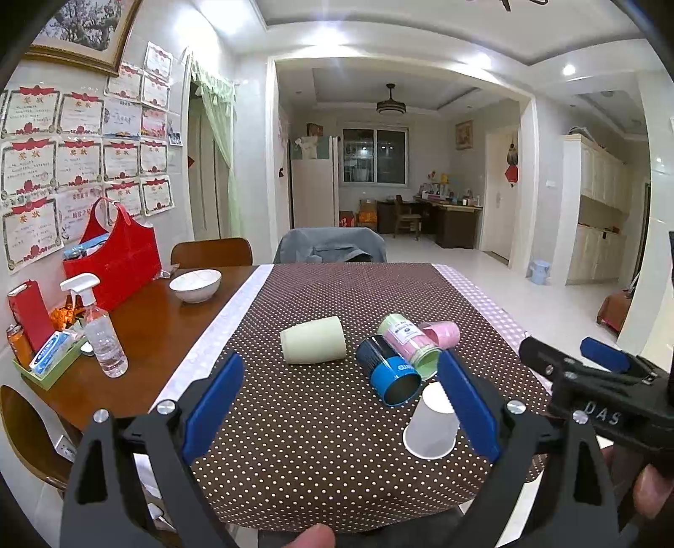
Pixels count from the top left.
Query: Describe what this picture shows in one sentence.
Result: A gripper with blue pads reaches toward several cups on a cloth-covered table in a home, with certificates on the wall to the left and another room in the background.
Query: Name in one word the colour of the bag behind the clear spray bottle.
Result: Red
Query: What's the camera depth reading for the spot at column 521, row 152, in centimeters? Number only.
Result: 245.6
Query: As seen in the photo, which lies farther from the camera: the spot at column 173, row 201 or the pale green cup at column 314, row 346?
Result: spot at column 173, row 201
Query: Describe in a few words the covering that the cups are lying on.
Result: brown polka-dot tablecloth
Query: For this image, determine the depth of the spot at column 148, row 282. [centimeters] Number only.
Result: 82.2
